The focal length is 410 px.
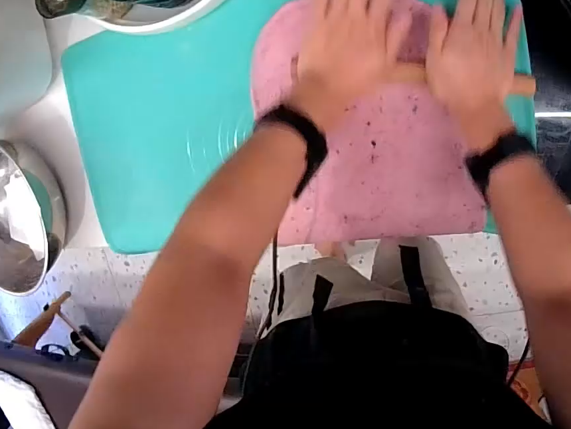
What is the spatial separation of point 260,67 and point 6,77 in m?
0.416

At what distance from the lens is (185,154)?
0.512 metres

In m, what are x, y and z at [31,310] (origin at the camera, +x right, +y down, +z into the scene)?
(-1.386, 0.505, 1.858)

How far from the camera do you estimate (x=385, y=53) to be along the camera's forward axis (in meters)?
0.381

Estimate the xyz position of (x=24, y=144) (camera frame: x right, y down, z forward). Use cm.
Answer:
(-42.9, -11.3, 56.3)

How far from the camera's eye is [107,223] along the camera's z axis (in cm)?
56.9

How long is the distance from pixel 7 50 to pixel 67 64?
12.7 centimetres

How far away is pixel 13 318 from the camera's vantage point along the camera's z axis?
1.916 metres

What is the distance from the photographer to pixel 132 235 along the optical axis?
22.34 inches

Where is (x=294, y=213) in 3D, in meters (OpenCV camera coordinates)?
(0.012, -0.001, 0.519)

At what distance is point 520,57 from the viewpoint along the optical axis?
39.3 cm

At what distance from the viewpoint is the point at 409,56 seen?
0.422 metres

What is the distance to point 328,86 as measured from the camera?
1.283 feet

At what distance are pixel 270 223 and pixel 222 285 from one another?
7.5 centimetres

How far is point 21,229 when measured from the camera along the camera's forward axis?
618 millimetres
